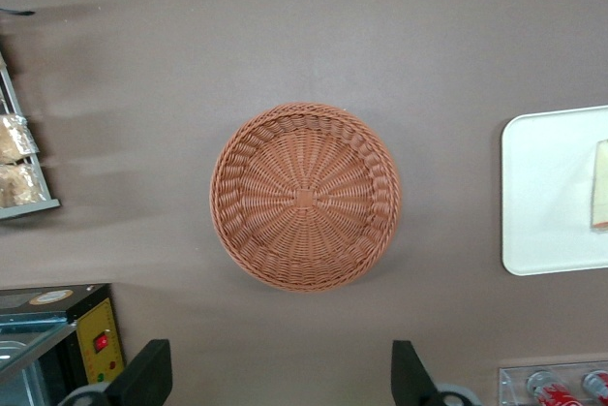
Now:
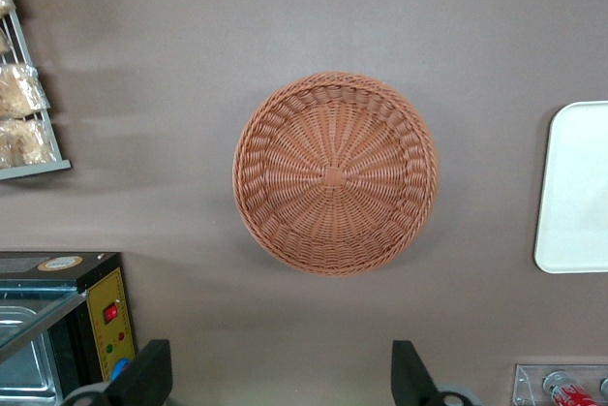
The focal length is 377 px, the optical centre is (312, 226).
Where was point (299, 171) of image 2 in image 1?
[273, 195]
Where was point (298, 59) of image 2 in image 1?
[265, 93]
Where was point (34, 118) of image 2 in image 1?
[24, 162]
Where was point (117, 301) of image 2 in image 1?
[107, 331]
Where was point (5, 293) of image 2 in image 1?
[1, 328]
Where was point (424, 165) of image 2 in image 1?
[387, 181]
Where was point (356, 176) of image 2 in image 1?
[326, 196]
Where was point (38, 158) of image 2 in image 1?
[28, 199]
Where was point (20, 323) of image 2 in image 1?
[11, 355]
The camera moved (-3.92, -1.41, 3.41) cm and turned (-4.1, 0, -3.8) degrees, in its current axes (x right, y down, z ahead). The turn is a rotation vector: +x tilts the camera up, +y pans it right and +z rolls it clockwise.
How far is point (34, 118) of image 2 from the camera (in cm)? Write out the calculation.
In image 1: (24, 162)
Lens distortion: small
Without the rotation = (24, 162) rotated by (4.1, 0, 3.8) degrees = (25, 114)
Shift in x = 25 - 34 = -9 px, too small to triangulate
Depth by eye ≈ 56.2 cm
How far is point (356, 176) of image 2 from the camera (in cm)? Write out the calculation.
In image 1: (326, 196)
Lens distortion: small
Without the rotation = (326, 196) rotated by (4.1, 0, 3.8) degrees = (329, 170)
Shift in x = 329 - 356 = -27 px
Pixels from centre = 329 - 312 = 17 px
Depth = (focal length · move right - pixels from centre · move ahead) / shift = (377 · (-3.92) - 17 · 3.41) / (-27) = (-1477.84 - 57.97) / (-27) = -1535.81 / (-27) = 56.9 cm
